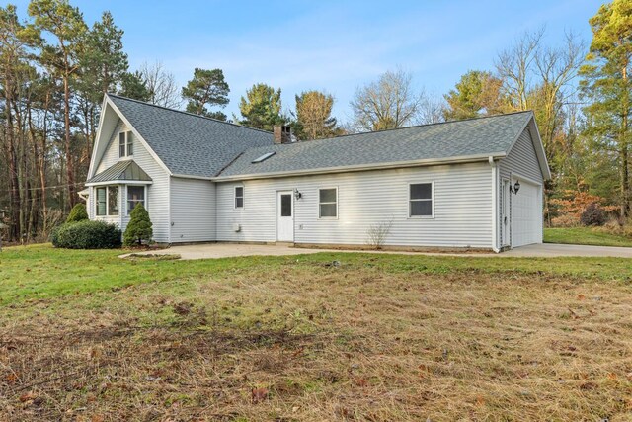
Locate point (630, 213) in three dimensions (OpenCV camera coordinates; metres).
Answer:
(15.59, 0.15, 19.78)

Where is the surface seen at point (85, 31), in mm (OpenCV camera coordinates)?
(-15109, -11777, 26156)

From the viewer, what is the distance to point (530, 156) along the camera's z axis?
555 inches

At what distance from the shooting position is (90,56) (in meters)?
24.7

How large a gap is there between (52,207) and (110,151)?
14529 millimetres

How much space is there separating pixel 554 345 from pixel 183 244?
14316 millimetres

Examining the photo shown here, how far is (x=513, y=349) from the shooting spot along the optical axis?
334cm

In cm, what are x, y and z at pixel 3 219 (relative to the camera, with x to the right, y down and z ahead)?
(-2031, 58, 2594)

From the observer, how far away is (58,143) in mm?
29188

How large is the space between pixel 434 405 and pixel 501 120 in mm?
13088

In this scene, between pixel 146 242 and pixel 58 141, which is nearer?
pixel 146 242

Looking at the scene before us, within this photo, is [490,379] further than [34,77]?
No

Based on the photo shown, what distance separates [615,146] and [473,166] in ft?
51.4

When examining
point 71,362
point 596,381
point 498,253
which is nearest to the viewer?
point 596,381

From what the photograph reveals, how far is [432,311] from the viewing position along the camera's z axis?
15.0 feet

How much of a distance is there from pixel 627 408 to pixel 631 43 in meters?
26.4

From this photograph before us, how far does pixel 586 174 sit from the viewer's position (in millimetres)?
23078

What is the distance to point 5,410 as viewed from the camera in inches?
94.7

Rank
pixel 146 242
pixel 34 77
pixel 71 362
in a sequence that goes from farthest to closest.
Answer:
1. pixel 34 77
2. pixel 146 242
3. pixel 71 362

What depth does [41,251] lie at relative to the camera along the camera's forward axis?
44.3 ft

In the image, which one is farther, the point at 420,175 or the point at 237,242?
the point at 237,242

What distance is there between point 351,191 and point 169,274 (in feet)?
24.7

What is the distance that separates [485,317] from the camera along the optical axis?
4332 millimetres
